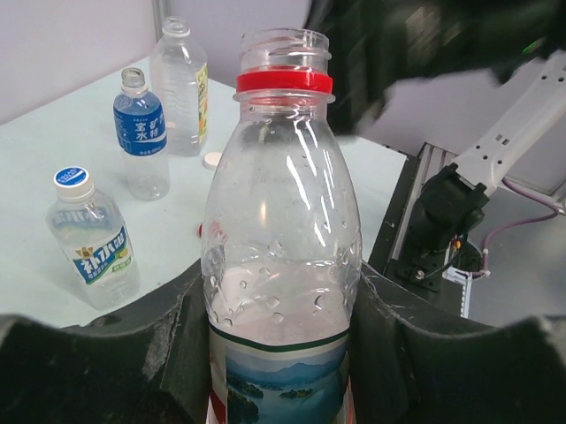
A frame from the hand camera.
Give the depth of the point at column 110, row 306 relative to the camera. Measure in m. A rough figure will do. It's roughly 0.43 m from the lens.
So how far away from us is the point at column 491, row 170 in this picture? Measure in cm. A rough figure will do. The depth is 45 cm.
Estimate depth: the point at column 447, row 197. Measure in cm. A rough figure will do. Roughly 48 cm.
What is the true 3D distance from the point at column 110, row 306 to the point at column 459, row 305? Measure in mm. Looks like 487 mm.
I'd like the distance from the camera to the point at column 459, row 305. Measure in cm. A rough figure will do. It's 52 cm away.
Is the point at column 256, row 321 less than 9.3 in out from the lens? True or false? True
